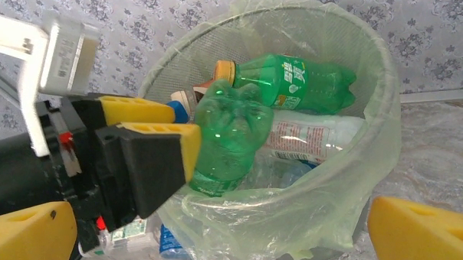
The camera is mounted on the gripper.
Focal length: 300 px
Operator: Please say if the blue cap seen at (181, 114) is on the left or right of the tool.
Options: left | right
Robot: left
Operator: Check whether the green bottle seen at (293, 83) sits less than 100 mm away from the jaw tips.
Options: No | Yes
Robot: No
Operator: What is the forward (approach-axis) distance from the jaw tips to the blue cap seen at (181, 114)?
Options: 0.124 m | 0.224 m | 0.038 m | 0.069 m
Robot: 0.224 m
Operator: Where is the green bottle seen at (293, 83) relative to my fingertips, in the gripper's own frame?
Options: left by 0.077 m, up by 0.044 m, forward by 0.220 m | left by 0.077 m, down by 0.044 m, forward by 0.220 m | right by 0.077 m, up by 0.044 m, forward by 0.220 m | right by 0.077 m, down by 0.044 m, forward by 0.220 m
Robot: right by 0.077 m, down by 0.044 m, forward by 0.220 m
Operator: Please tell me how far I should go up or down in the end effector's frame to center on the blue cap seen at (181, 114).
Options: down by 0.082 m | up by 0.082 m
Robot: down by 0.082 m
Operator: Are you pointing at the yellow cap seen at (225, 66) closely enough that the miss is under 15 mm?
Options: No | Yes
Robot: No
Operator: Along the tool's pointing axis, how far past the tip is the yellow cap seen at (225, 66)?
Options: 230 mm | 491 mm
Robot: 230 mm
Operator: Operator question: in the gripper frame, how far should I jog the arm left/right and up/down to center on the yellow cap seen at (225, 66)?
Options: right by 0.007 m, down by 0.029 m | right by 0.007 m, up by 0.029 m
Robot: right by 0.007 m, down by 0.029 m
